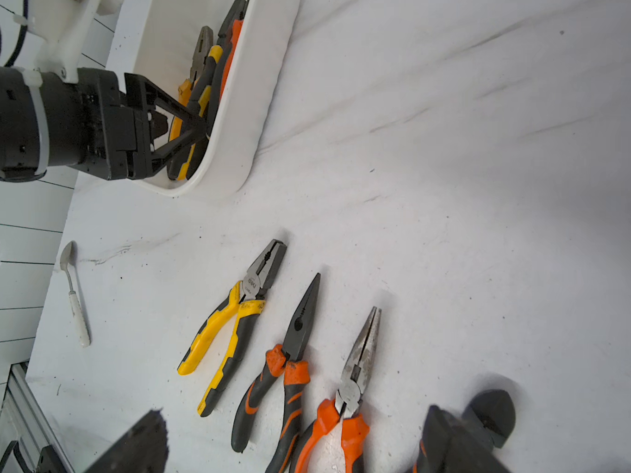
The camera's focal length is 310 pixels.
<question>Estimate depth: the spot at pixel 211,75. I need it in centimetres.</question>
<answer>29 cm</answer>
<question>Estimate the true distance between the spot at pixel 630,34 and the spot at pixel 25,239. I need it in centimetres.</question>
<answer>78 cm</answer>
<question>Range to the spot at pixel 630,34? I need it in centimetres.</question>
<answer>19 cm</answer>
